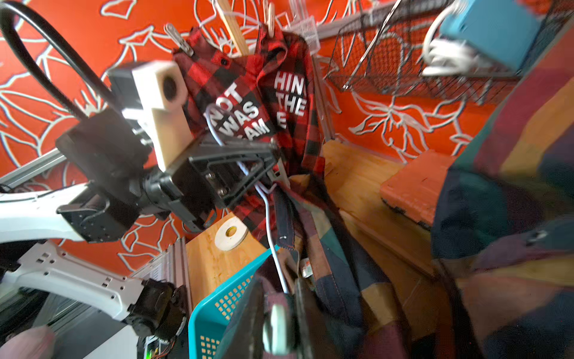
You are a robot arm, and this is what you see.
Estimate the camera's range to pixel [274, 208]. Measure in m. 0.261 m
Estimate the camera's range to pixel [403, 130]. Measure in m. 0.602 m
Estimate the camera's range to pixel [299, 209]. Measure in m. 0.264 m
